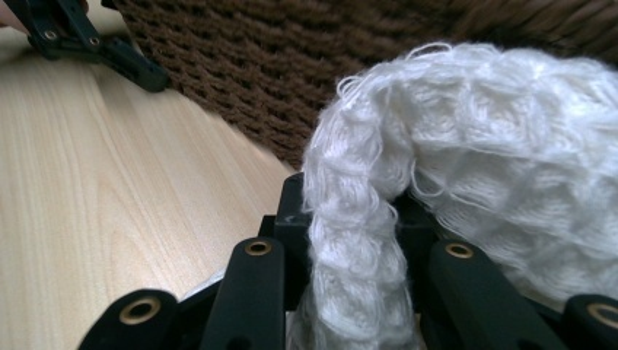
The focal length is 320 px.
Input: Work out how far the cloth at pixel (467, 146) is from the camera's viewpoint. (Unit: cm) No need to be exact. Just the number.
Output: 7
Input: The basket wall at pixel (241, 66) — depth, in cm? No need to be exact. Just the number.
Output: 16
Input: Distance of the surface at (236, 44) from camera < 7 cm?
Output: No
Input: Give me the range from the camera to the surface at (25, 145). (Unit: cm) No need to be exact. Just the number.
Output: 22
